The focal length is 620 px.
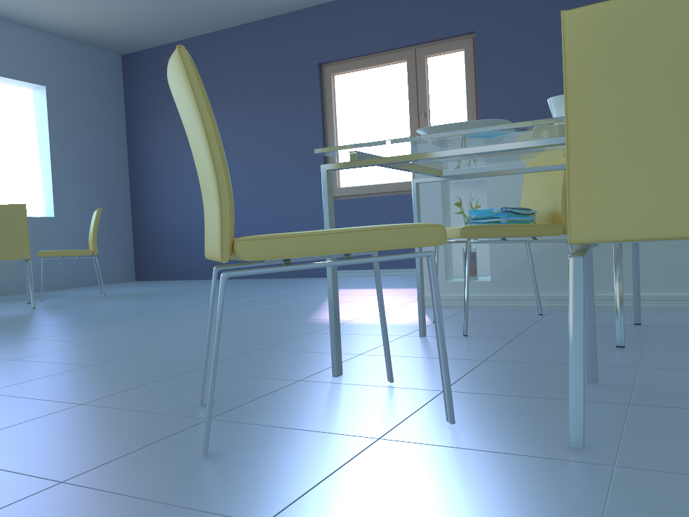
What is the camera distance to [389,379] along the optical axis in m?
1.51

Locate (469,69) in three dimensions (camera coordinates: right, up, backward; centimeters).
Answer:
(103, 155, -511)

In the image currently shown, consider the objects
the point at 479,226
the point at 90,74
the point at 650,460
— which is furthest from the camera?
the point at 90,74

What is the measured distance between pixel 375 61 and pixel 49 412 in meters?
4.68

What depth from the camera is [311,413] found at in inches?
51.0

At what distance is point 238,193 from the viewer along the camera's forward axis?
6217mm

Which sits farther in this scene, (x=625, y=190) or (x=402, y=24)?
(x=402, y=24)

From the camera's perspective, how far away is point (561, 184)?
221 cm

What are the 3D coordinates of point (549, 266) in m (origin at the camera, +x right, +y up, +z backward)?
(0.90, -0.04, -2.73)

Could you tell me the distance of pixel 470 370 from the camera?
5.33 feet

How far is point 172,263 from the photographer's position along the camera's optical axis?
6.67 meters

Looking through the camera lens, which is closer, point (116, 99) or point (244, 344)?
point (244, 344)

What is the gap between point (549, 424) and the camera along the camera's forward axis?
1145 mm

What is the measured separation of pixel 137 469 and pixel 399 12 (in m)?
5.01

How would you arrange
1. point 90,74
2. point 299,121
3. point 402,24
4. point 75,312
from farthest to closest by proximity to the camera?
point 90,74
point 299,121
point 402,24
point 75,312

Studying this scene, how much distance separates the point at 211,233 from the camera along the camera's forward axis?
1.11 metres

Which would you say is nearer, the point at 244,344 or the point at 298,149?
the point at 244,344

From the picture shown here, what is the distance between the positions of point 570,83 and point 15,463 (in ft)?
3.72

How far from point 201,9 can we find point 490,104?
2753 millimetres

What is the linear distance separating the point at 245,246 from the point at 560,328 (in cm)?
150

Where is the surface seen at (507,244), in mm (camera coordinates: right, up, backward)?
(737, 63, -2808)

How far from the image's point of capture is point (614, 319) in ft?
7.71

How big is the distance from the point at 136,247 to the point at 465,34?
13.6ft
